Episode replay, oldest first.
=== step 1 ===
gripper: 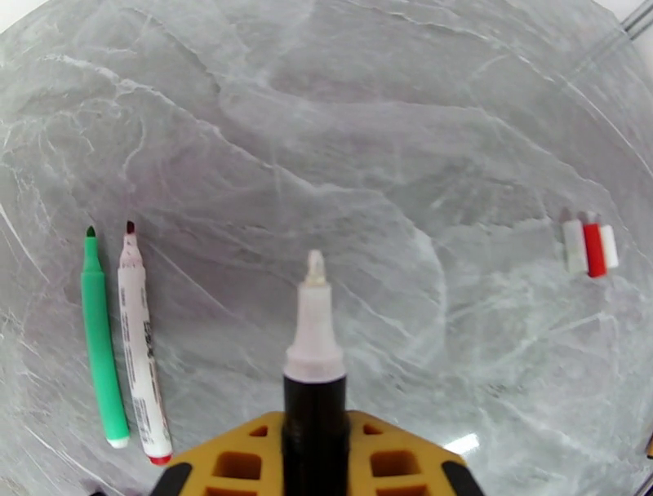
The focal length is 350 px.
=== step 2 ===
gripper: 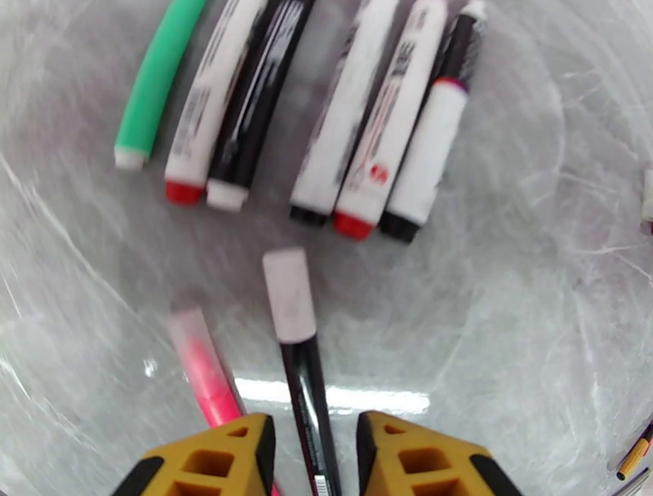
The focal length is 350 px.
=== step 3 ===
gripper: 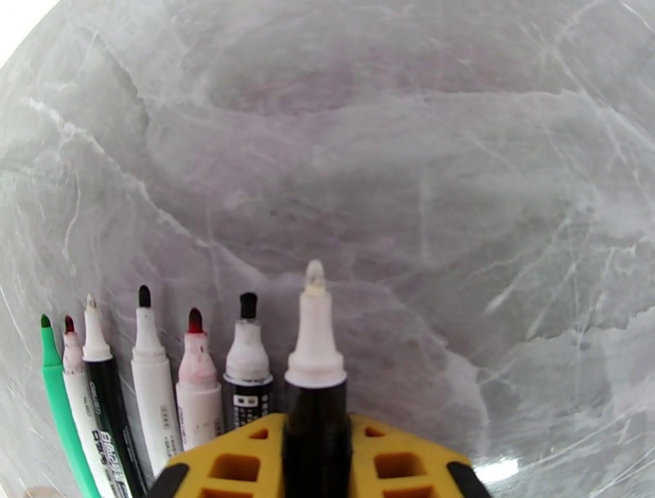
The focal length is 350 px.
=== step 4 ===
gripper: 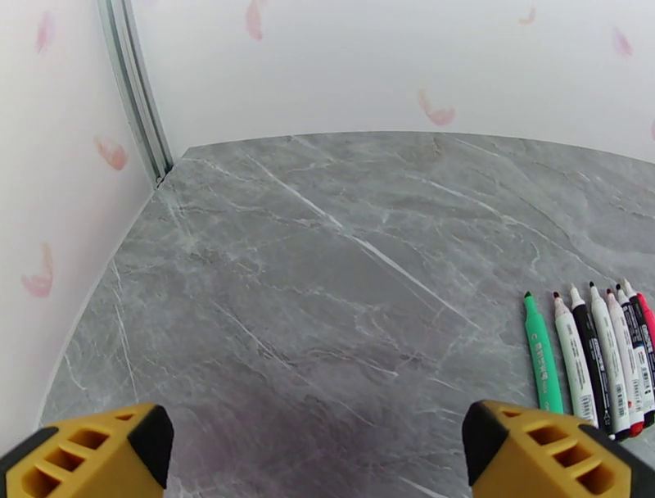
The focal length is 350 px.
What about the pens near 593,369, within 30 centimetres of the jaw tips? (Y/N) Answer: Y
